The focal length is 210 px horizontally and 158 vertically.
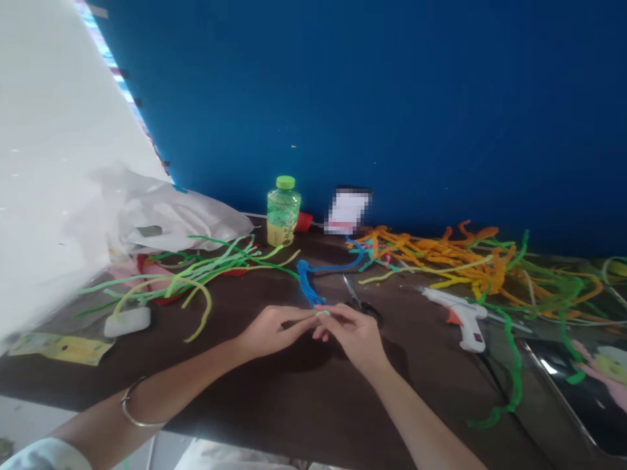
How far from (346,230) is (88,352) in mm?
522

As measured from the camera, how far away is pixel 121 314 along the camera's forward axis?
0.938 ft

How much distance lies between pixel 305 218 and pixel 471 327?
39.6 centimetres

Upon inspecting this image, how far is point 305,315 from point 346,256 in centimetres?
23.0

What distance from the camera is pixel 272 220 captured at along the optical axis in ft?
1.283

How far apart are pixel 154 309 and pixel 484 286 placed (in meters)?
0.626

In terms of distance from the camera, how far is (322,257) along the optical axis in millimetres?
472

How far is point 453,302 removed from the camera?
403 millimetres

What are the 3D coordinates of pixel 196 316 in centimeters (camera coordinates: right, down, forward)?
(-19.3, 17.7, 32.5)

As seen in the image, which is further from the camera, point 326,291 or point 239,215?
point 239,215

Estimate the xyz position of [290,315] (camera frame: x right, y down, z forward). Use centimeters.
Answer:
(-3.3, 14.7, 28.4)

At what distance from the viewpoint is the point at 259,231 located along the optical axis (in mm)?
515

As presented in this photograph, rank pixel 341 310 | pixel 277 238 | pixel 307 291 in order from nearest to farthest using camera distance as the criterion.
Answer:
1. pixel 341 310
2. pixel 307 291
3. pixel 277 238

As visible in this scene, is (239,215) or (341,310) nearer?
(341,310)

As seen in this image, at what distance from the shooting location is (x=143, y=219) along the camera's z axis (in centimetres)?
33.1

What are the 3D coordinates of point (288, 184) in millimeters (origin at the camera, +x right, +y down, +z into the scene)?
(-42, -110, 339)

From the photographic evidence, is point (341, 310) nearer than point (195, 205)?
Yes

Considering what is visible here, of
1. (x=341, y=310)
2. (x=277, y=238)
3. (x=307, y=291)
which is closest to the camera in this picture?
(x=341, y=310)

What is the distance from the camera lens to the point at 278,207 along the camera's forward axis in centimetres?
36.0

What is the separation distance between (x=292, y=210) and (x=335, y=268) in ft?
0.587

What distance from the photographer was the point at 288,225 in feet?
1.333

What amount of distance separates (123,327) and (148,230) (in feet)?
0.678

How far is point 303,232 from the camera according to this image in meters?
0.520
